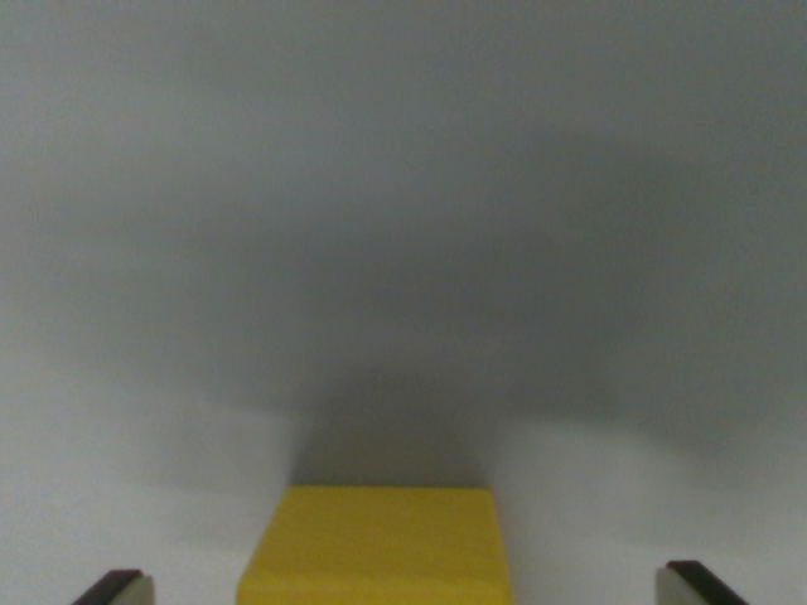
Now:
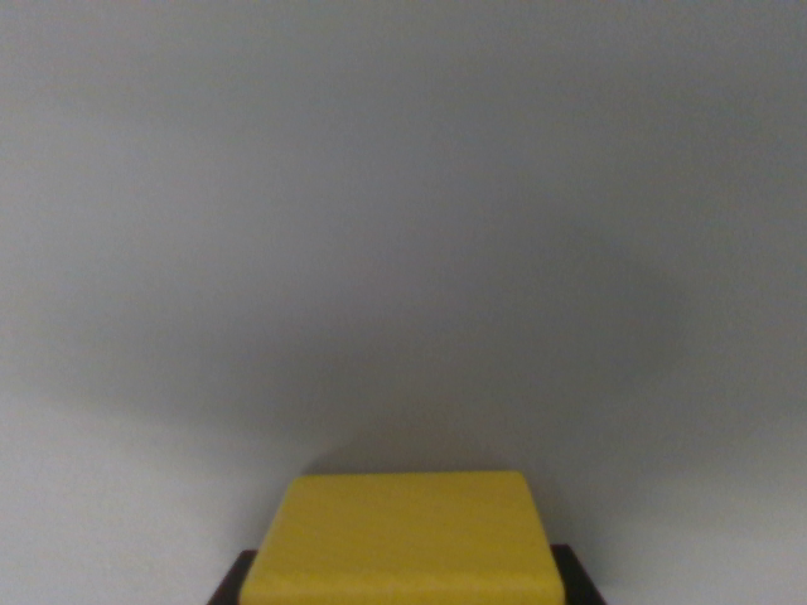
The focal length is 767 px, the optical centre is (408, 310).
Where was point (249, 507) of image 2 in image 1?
[229, 522]
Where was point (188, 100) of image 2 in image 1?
[173, 162]
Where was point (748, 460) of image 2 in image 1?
[674, 477]
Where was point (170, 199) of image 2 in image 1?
[158, 249]
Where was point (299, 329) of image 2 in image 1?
[273, 363]
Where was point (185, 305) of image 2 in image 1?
[172, 343]
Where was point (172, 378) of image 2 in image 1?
[159, 408]
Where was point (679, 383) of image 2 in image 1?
[611, 409]
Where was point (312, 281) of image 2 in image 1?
[284, 321]
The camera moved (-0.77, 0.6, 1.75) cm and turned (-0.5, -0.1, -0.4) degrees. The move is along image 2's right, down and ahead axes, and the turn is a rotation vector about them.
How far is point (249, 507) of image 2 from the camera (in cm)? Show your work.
Same point in image 1: (229, 522)
Lens distortion: small
Without the rotation = (229, 522) rotated by (0.5, 0.1, 0.4) degrees = (229, 513)
Disparity in x = 229 − 249 = -20 px
Pixels from centre = 229 − 408 = -179 px
Depth = (focal length × move right − pixels from centre × move ahead) / disparity = (767 × (-0.77) − (-179) × 1.75) / (-20) = (-590.59 − (-313.25)) / (-20) = -277.34 / (-20) = 13.9 cm
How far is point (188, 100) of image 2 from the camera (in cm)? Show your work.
Same point in image 1: (173, 162)
Lens distortion: small
Without the rotation = (173, 162) rotated by (0.5, 0.1, 0.4) degrees = (175, 153)
Disparity in y = 153 − 100 = 53 px
Pixels from centre = 153 − 310 = -157 px
Depth = (focal length × move down − pixels from centre × move ahead) / disparity = (767 × 0.6 − (-157) × 1.75) / 53 = (460.2 − (-274.75)) / 53 = 734.95 / 53 = 13.9 cm
